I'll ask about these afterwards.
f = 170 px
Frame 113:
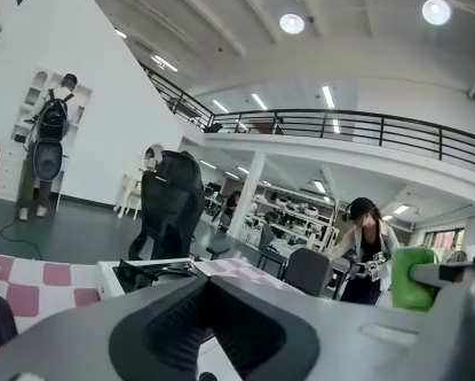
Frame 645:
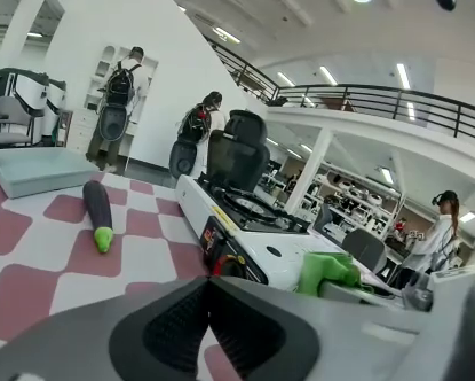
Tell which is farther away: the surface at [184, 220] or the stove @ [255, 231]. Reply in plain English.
The surface at [184, 220], it's more distant.
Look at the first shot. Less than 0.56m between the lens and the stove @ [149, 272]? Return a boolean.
true
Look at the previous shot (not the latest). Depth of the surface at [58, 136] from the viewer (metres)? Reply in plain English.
1.25m from the camera.
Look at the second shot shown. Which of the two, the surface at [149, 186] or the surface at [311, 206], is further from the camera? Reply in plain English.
The surface at [311, 206] sits farther back.
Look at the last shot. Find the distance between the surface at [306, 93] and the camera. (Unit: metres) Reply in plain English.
It's roughly 4.63m from the lens.
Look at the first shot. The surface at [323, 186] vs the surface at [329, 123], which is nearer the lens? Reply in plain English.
The surface at [329, 123] is closer to the camera.
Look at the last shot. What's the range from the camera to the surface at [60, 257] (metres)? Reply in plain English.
Close to 0.13m.
